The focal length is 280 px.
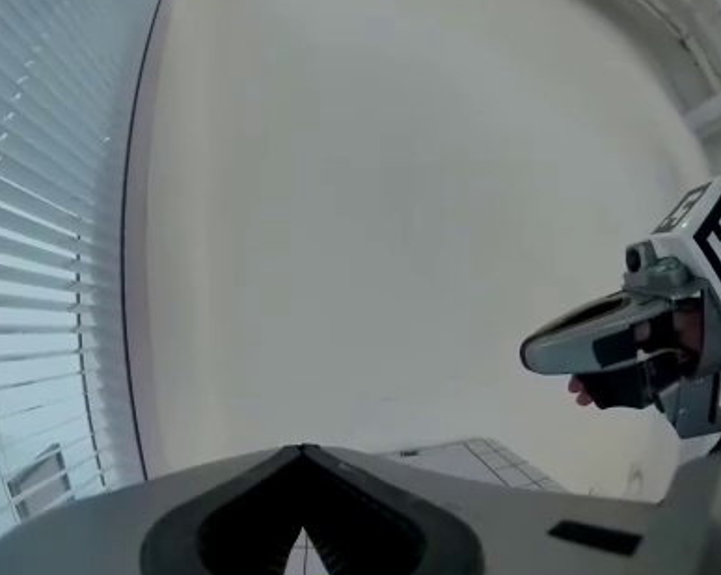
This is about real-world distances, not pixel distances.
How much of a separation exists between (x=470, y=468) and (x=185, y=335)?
57.9 cm

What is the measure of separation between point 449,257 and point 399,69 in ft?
1.677

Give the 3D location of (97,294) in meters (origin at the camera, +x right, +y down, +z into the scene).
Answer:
(-0.270, 0.002, 0.213)

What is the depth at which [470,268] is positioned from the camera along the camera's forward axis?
2.084ft

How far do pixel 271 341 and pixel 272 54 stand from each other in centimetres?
73.6

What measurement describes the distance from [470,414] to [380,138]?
65.6cm

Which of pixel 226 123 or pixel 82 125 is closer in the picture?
pixel 82 125

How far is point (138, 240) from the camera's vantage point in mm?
265

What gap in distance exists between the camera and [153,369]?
0.266 m

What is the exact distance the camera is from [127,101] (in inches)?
10.11

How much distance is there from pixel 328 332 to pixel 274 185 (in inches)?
13.26

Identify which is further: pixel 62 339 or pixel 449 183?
pixel 449 183

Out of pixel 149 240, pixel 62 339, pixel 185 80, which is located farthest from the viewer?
pixel 185 80

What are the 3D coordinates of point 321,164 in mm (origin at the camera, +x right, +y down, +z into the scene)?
(-78, -272, 597)

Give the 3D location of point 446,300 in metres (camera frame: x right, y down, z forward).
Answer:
(0.186, 0.027, 0.617)

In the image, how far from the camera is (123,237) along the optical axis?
249mm

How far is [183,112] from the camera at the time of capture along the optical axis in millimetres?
419

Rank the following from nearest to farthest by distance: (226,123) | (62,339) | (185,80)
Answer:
(62,339)
(185,80)
(226,123)

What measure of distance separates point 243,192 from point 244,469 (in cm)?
59.5

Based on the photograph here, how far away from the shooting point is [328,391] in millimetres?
553

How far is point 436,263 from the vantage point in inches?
24.46

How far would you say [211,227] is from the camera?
1.769ft

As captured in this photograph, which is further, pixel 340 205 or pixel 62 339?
pixel 340 205
